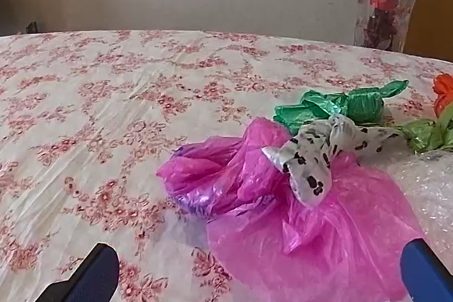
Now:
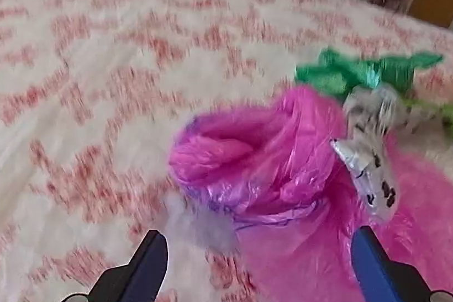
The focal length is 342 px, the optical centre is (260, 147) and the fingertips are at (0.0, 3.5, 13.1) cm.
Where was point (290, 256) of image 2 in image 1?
[240, 233]
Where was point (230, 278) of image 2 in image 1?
[209, 269]
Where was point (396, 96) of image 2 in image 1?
[351, 120]
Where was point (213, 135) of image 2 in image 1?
[189, 156]
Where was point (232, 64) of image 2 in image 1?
[226, 111]
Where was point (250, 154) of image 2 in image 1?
[217, 169]
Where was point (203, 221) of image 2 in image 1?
[192, 227]
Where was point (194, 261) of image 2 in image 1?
[182, 256]
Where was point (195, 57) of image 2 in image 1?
[195, 108]
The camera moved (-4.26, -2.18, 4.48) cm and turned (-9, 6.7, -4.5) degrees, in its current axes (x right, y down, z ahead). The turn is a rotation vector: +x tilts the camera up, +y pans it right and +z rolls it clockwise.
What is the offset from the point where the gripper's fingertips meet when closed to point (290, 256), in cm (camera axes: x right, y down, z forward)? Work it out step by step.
Match in image 1: (240, 233)
Lens distortion: small
Without the rotation = (240, 233) rotated by (9, -6.7, 4.5) degrees = (196, 175)
Parallax in x = 196 - 290 = -94 px
Pixels from centre = 196 - 260 = -64 px
Depth = (focal length * move right - pixels from centre * move ahead) / parallax = (342 * (-4.26) - (-64) * 4.48) / (-94) = (-1456.92 - (-286.72)) / (-94) = -1170.2 / (-94) = 12.4 cm
Right of the camera = (x - centre x) * depth / focal length = (290 - 260) * 12.4 / 342 = 1.1 cm
Down from the camera = (y - centre y) * depth / focal length = (256 - 147) * 12.4 / 342 = 4.0 cm
From the fingertips = (right, down, depth) - fingertips = (1.1, 4.0, 12.4) - (0.0, 3.5, 13.1) = (1.1, 0.5, -0.7) cm
Would closing now pinch that exact spot? yes
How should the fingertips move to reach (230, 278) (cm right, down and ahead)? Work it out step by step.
Match in image 1: (209, 269)
Lens distortion: small
Without the rotation = (209, 269) rotated by (9, -6.7, 4.5) degrees = (163, 208)
Parallax in y = 208 - 278 = -70 px
Pixels from centre = 208 - 147 = 61 px
Depth = (focal length * move down - pixels from centre * move ahead) / parallax = (342 * (-2.18) - 61 * 4.48) / (-70) = (-745.56 - 273.28) / (-70) = -1018.84 / (-70) = 14.6 cm
Right of the camera ≈ -1.4 cm
Down from the camera ≈ 5.9 cm
From the fingertips = (right, down, depth) - fingertips = (-1.4, 5.9, 14.6) - (0.0, 3.5, 13.1) = (-1.4, 2.4, 1.5) cm
Would closing now pinch that exact spot? no
